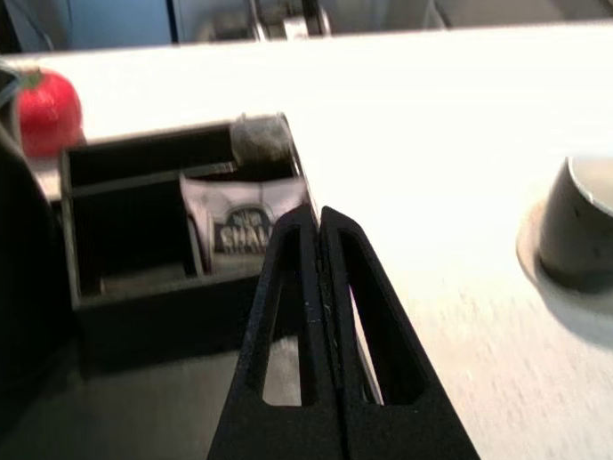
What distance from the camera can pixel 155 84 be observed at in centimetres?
55.4

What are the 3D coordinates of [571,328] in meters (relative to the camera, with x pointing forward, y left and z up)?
(0.424, -0.189, -0.071)

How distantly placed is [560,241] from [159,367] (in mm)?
295

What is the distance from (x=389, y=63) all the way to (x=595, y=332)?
0.321 metres

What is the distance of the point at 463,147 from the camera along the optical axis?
1.743 ft

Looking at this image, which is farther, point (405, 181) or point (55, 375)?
point (405, 181)

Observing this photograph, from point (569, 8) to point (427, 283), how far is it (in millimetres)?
662

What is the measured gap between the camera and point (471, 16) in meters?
1.228

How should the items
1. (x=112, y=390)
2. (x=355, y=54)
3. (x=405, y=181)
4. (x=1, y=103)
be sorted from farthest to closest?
(x=355, y=54)
(x=405, y=181)
(x=112, y=390)
(x=1, y=103)

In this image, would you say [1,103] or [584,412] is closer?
[1,103]

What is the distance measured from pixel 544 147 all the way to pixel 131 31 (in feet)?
5.301

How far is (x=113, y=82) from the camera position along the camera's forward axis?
55.4cm

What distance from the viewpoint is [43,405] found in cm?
35.9

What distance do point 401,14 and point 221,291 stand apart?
1.451 m

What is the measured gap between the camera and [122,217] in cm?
39.4

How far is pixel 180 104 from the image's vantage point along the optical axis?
1.764 ft

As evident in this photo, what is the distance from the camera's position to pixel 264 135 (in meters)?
0.378

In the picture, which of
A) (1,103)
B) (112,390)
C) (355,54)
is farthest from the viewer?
(355,54)

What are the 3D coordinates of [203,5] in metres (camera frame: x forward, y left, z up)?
(1.815, 0.324, 0.699)

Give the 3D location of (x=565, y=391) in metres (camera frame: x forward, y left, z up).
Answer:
(0.393, -0.172, -0.109)

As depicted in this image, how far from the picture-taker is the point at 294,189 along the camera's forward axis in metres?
0.377

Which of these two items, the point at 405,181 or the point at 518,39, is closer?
the point at 405,181

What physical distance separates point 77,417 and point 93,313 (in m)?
0.076
